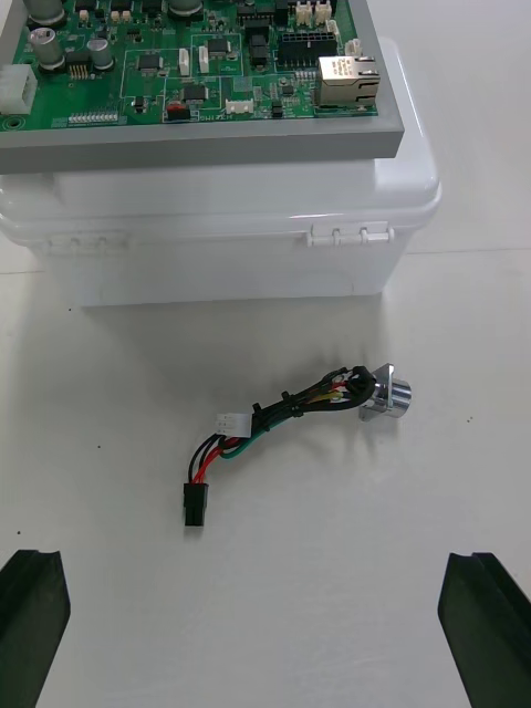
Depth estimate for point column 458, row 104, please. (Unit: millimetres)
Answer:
432 millimetres
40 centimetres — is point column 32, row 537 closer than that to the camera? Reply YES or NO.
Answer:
YES
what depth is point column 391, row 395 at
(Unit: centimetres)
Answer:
27 centimetres
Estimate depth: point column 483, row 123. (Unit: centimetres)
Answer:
42 centimetres
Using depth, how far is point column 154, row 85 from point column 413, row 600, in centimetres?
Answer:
31 centimetres
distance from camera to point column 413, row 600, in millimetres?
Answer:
251 millimetres
